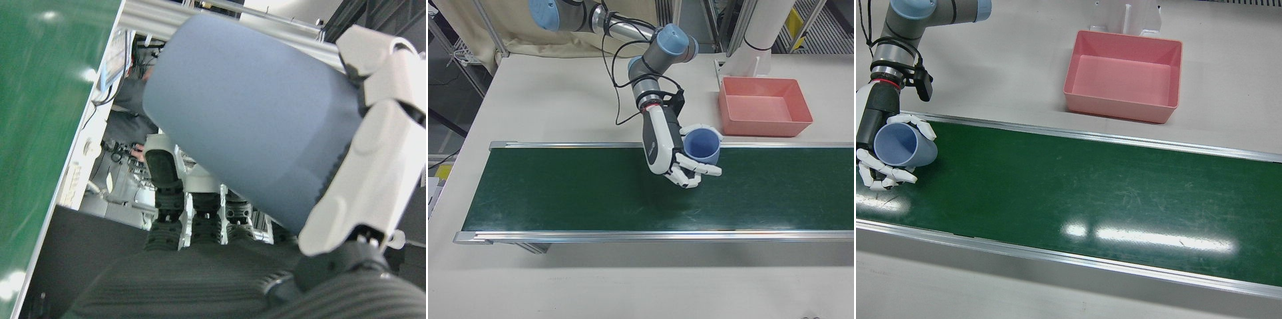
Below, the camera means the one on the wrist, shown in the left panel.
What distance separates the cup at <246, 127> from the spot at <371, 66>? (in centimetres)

4.0 cm

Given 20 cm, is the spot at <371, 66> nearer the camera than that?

Yes

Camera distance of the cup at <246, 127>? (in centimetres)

10.2 cm

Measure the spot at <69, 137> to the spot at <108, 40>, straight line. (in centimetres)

11.2 cm

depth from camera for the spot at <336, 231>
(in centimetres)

6.8 cm

